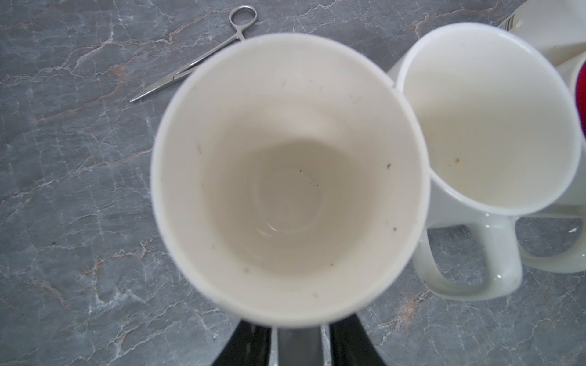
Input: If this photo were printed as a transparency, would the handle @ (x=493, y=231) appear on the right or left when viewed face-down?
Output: left
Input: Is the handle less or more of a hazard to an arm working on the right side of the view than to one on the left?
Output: more
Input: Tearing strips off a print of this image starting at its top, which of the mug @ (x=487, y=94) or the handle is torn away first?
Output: the mug
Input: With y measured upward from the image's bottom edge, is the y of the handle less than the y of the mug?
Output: yes
